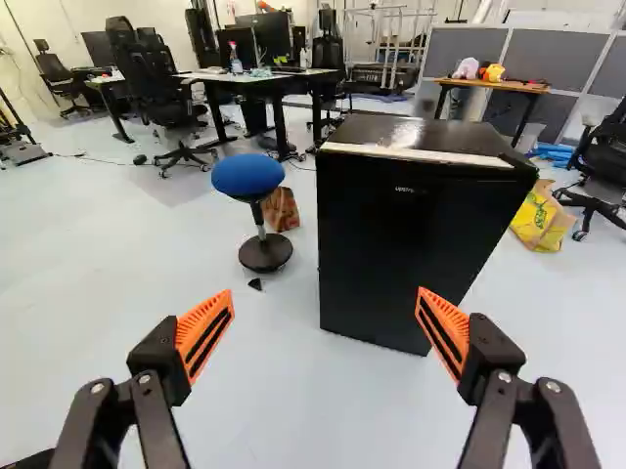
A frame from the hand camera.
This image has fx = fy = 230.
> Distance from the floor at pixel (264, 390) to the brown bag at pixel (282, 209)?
3.2ft
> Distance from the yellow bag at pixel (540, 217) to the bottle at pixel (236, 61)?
8.3ft
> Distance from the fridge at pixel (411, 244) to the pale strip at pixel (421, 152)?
0.8ft
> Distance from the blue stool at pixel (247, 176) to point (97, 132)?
15.4ft
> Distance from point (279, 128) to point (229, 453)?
7.7ft
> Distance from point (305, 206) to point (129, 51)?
4.7ft
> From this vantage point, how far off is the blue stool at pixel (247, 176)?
3.1ft
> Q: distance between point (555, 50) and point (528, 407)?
11.4ft
